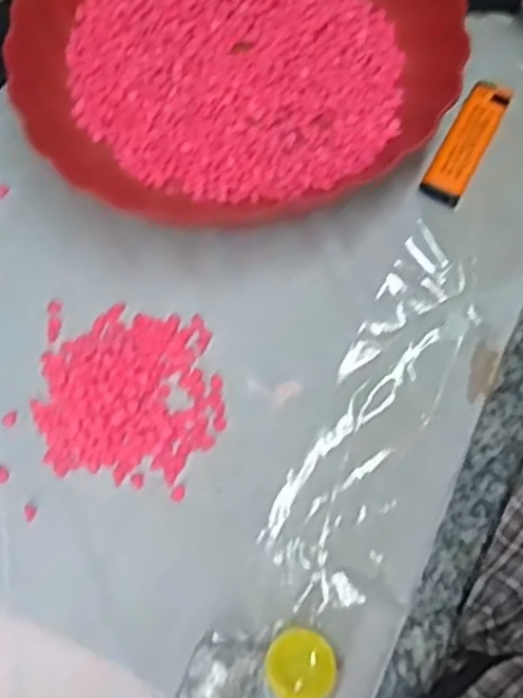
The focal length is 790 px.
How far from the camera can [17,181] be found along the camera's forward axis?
0.442 metres

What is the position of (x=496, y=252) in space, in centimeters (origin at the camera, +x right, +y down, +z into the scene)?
(12.7, -5.3, 43.2)

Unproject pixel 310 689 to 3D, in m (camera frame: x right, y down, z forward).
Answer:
(0.020, 0.140, 0.338)

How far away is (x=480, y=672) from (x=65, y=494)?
226 millimetres

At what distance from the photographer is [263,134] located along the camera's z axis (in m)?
0.441

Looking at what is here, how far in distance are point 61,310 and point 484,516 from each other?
237mm

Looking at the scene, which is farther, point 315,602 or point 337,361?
point 337,361

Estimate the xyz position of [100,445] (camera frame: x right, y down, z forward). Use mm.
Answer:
(-79, 47, 385)

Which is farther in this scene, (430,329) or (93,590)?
(430,329)

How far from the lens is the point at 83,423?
1.269 ft

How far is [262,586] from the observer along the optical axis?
0.372 meters

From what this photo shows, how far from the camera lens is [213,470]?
1.267 ft

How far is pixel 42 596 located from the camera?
36.3 cm

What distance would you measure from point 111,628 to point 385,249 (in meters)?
0.233

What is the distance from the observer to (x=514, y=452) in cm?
40.4

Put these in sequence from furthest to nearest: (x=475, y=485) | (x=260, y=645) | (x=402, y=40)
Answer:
1. (x=402, y=40)
2. (x=475, y=485)
3. (x=260, y=645)

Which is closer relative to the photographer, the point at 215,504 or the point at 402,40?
the point at 215,504

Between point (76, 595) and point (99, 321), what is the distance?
13.3 cm

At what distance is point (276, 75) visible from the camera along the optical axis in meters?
0.452

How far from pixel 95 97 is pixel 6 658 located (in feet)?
0.983

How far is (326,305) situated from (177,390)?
90mm

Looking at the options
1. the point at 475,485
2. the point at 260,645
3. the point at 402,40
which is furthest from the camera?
the point at 402,40

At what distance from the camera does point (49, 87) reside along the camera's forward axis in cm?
43.7
